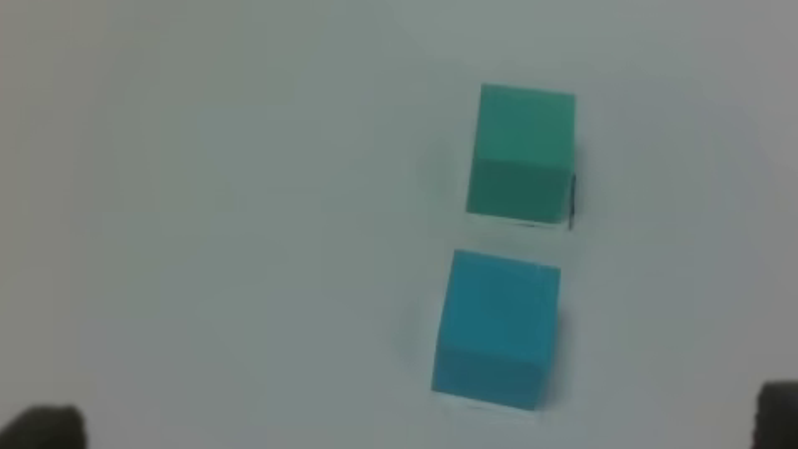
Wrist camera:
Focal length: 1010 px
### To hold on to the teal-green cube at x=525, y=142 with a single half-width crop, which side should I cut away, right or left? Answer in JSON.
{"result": "left"}

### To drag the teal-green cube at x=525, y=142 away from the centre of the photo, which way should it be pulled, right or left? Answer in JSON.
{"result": "right"}

